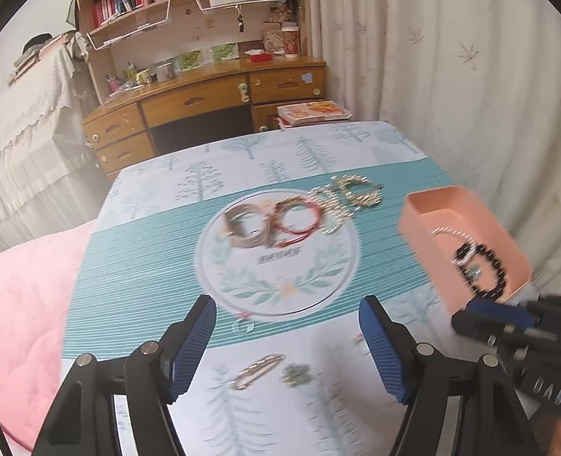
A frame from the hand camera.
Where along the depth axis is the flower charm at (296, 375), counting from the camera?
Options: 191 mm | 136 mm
191 mm
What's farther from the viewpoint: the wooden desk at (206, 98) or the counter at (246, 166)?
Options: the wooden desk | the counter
the wooden desk
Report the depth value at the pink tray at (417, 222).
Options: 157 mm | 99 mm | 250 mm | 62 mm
250 mm
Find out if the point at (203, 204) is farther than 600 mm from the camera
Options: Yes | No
No
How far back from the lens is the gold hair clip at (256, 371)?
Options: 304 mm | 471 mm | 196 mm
196 mm
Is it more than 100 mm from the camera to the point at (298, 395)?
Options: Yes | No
Yes
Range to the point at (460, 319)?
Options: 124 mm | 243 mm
124 mm
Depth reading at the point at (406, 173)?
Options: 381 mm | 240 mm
381 mm
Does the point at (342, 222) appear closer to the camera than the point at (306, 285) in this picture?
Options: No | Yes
No
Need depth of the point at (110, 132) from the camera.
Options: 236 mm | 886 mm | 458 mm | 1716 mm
886 mm
